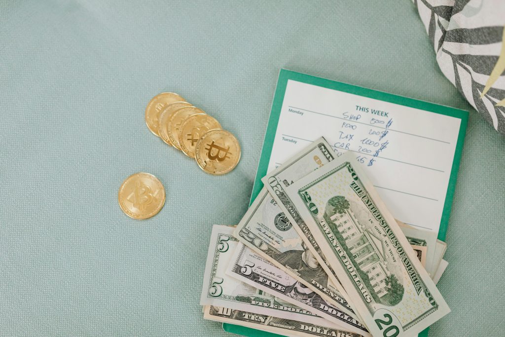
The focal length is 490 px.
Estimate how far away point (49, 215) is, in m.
0.41
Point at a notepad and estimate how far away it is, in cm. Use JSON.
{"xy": [374, 139], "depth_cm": 41.8}
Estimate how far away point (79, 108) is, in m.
0.42
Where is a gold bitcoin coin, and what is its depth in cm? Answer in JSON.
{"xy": [141, 196], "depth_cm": 40.9}
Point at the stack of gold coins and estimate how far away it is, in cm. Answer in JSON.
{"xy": [193, 132], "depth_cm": 41.4}
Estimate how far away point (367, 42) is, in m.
0.43
